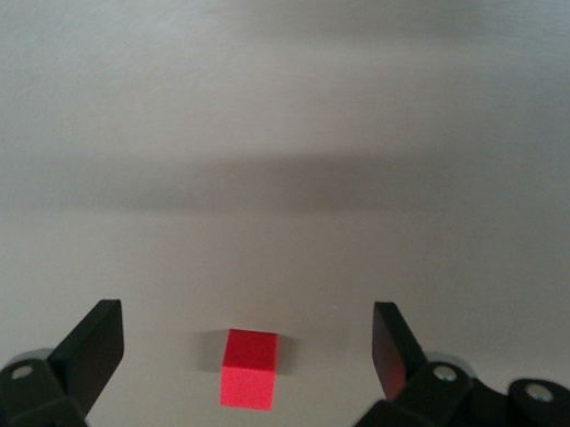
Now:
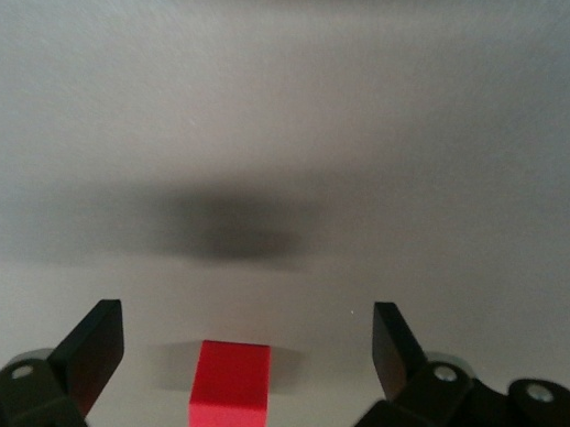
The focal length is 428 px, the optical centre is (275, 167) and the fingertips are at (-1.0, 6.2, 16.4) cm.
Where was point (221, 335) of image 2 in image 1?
[244, 324]
